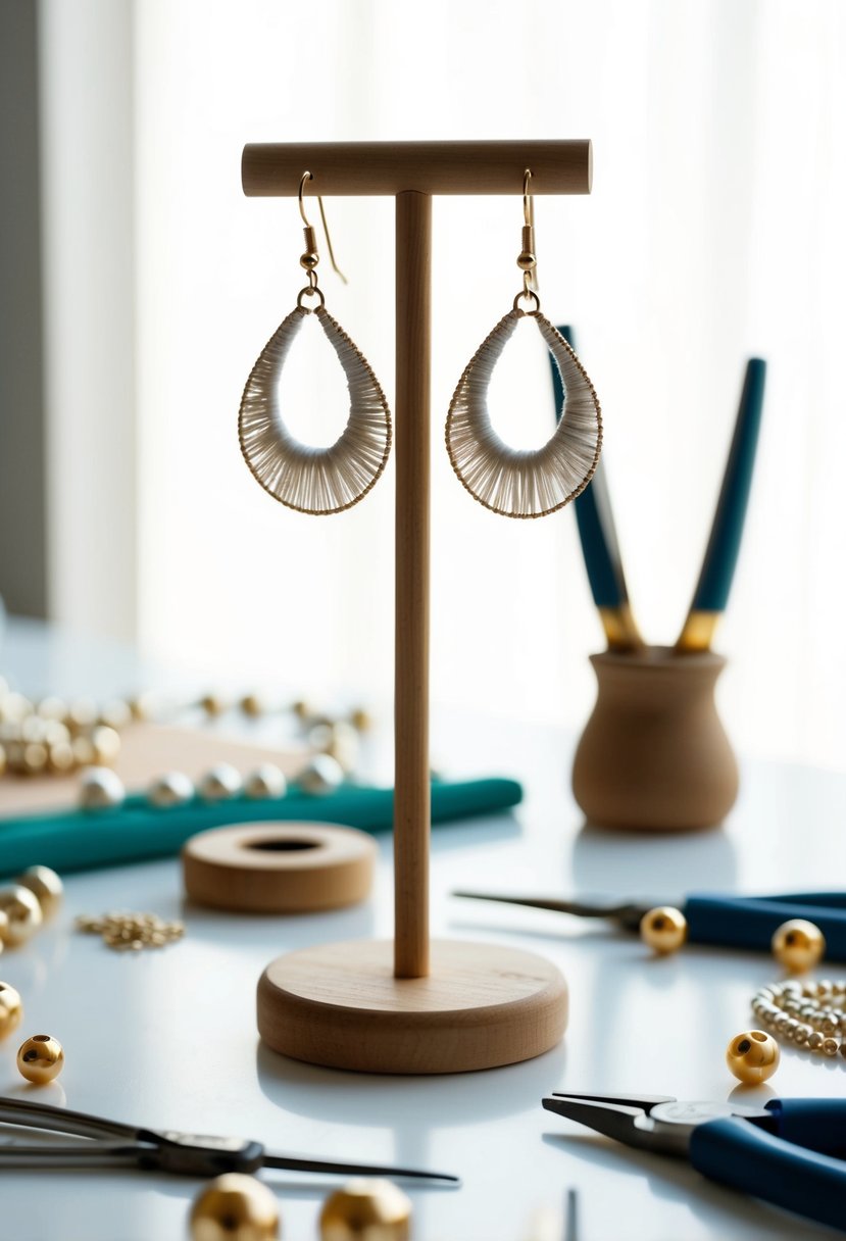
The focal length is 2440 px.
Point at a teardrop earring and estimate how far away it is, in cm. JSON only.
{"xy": [487, 447], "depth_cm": 44.0}
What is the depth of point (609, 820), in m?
0.616
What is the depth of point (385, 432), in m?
0.442
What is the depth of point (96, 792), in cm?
60.2
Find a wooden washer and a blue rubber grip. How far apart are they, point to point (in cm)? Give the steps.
Wooden washer: pixel (280, 867), depth ≈ 53.9 cm
Blue rubber grip: pixel (594, 517), depth ≈ 61.5 cm
Gap across the image ≈ 11.0 cm
Depth gap = 61.5 - 53.9 = 7.6 cm
Straight-line distance = √(gap across the image² + depth gap²) = √(11.0² + 7.6²) = 13.4 cm
